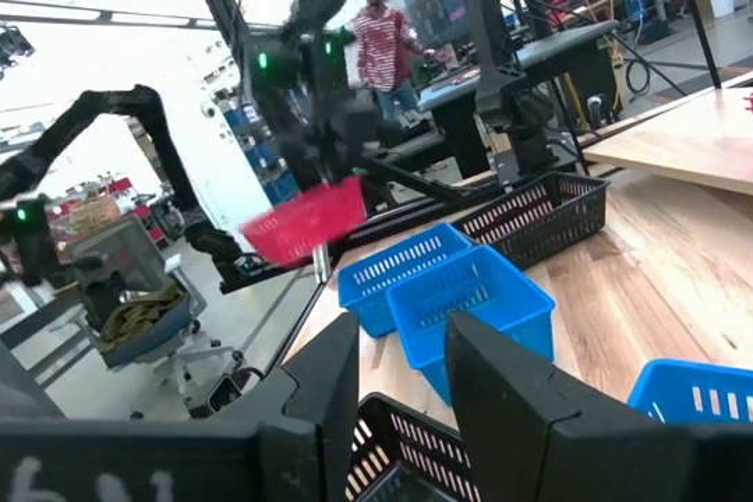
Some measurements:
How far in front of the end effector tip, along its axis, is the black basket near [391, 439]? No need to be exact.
17cm.
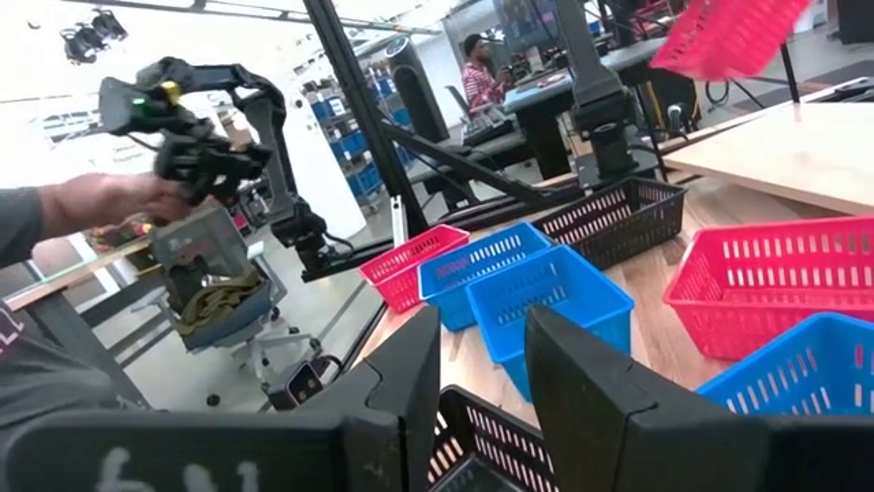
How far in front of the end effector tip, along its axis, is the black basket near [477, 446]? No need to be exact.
16cm.
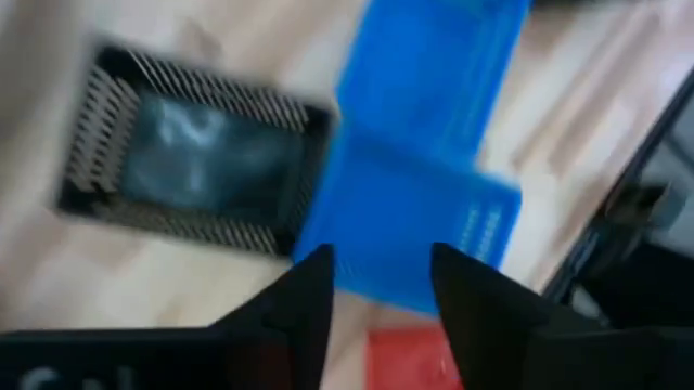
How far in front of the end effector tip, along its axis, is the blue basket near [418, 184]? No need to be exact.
19cm.
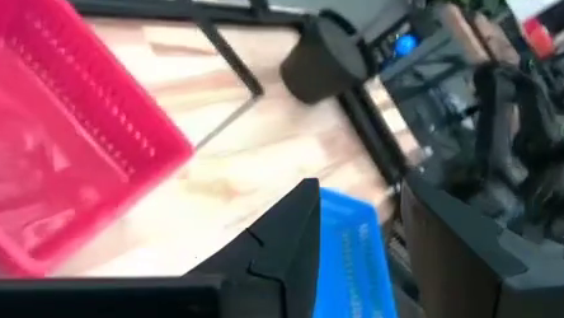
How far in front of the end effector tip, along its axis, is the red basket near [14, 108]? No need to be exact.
15cm.
